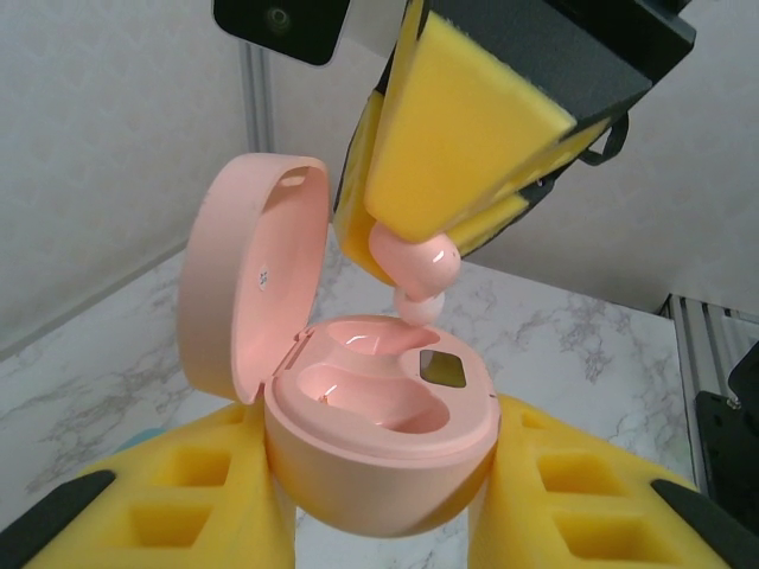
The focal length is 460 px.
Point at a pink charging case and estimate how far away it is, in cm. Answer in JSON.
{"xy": [383, 411], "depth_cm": 7.8}
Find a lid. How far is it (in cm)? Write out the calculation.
Location: (259, 189)
Opposite edges: (226, 396), (274, 155)
Span in the image = √((274 - 226)² + (396 - 155)²) = 246 px
Physical span ≈ 3.5 cm
Distance = focal length · physical span / span in the image = 460 · 3.5 / 246 = 6.5 cm
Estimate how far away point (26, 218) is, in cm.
51.9
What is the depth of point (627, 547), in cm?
5.4
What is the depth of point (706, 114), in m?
0.566
